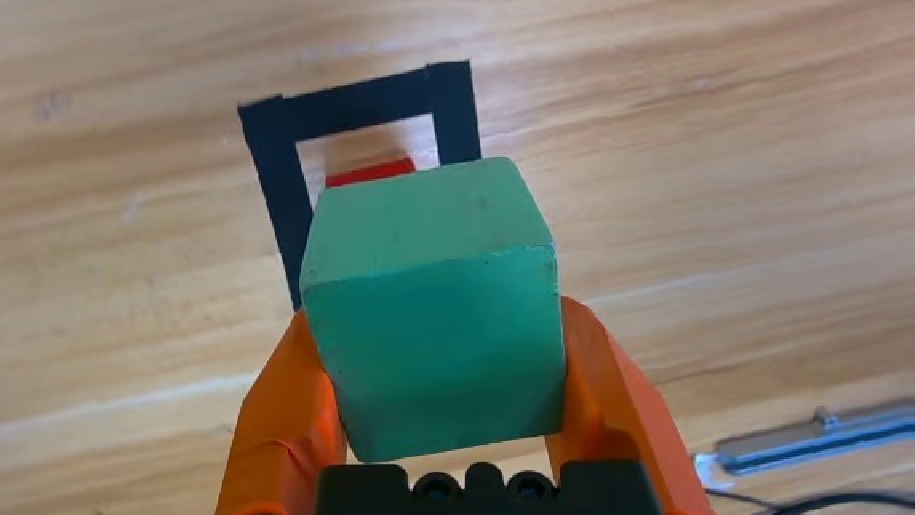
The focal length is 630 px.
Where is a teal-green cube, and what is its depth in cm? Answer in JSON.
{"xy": [429, 282], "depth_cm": 10.5}
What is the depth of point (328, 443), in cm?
10.6
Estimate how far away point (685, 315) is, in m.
0.338
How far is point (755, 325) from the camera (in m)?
0.346
